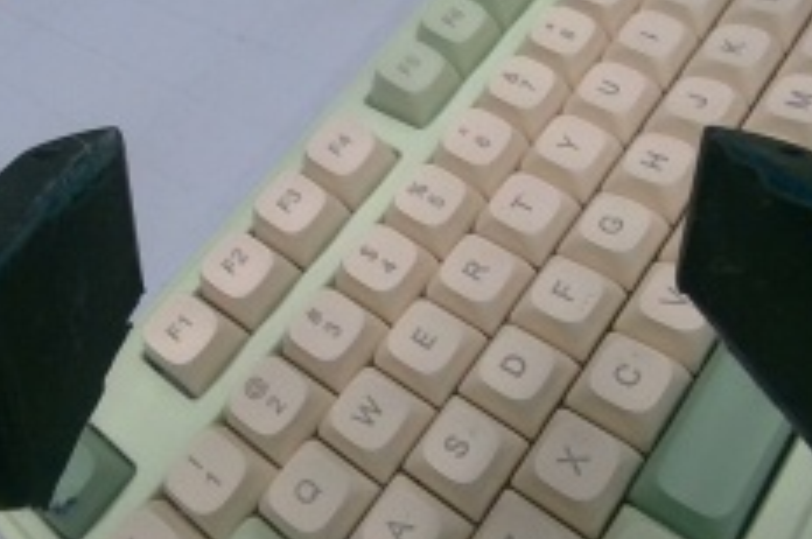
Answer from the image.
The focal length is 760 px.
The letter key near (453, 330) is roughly 1.6 centimeters across.
